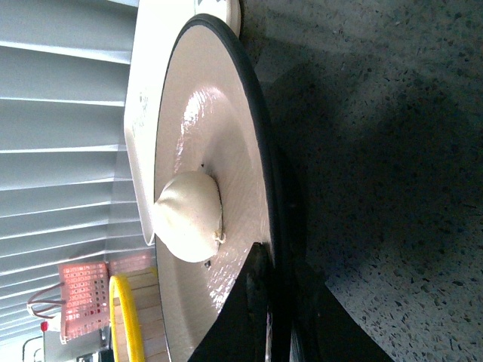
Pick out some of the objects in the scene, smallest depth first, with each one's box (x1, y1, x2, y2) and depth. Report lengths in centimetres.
white garlic bulb: [152, 171, 224, 262]; 17.4 cm
wooden crate: [109, 268, 169, 362]; 31.6 cm
white tray: [124, 0, 240, 244]; 35.5 cm
pink plastic basket: [59, 262, 109, 342]; 114.5 cm

